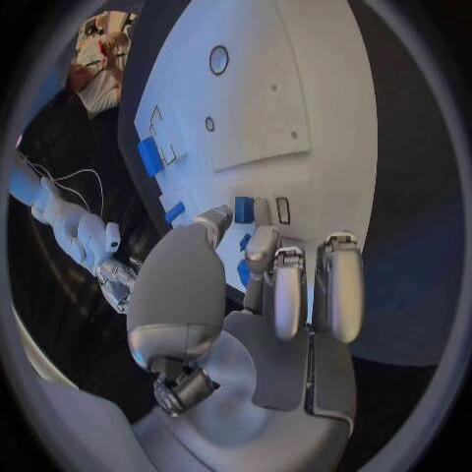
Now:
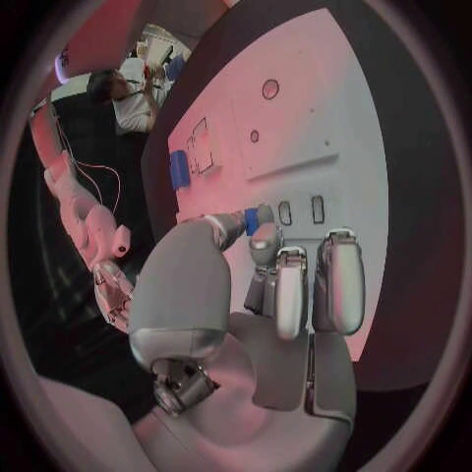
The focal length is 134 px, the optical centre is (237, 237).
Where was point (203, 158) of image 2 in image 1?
[166, 149]
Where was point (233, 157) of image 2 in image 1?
[194, 145]
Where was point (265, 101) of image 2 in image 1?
[215, 78]
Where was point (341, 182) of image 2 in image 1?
[314, 182]
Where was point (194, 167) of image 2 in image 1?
[162, 156]
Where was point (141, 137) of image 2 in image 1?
[114, 114]
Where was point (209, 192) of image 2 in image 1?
[182, 178]
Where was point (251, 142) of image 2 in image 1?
[207, 130]
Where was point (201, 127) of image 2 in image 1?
[156, 117]
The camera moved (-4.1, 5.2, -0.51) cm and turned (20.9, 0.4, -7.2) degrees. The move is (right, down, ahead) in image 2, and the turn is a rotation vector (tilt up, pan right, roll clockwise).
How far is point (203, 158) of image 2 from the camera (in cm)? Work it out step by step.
In image 1: (166, 149)
Lens distortion: too large to triangulate
Depth ≈ 19.6 cm
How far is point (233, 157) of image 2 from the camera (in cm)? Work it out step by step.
In image 1: (194, 145)
Lens distortion: too large to triangulate
Depth ≈ 18.0 cm
